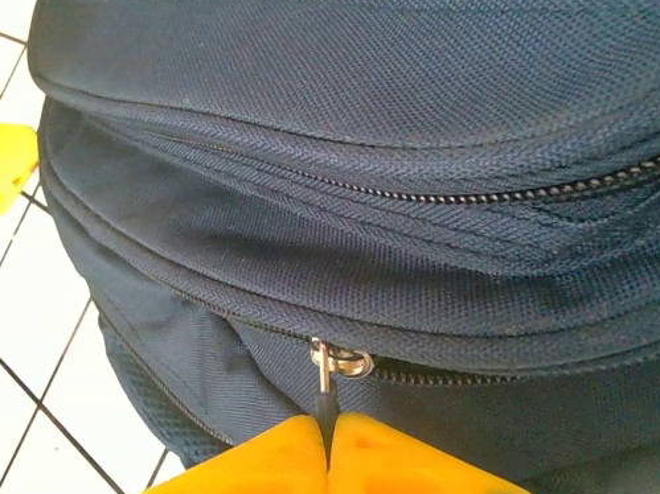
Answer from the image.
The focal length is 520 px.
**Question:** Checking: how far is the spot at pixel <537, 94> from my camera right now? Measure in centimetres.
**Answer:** I'd estimate 8.8 cm.

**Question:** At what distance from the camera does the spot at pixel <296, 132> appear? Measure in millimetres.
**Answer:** I'd say 107 mm.

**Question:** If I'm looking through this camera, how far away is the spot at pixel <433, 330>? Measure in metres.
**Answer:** The spot at pixel <433, 330> sits about 0.106 m away.

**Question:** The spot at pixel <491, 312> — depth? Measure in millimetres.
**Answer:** Depth: 107 mm.

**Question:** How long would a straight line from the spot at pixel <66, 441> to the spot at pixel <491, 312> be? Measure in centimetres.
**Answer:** Approximately 27.4 cm.

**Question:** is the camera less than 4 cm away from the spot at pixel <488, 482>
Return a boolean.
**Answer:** false

